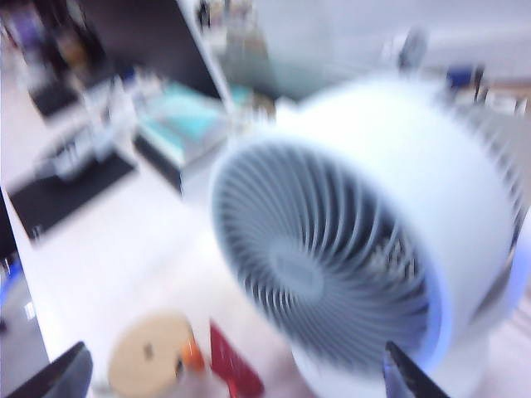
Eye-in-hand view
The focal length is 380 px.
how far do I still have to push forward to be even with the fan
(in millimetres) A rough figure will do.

101 mm

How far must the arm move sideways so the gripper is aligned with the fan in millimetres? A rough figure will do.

Right by 58 mm

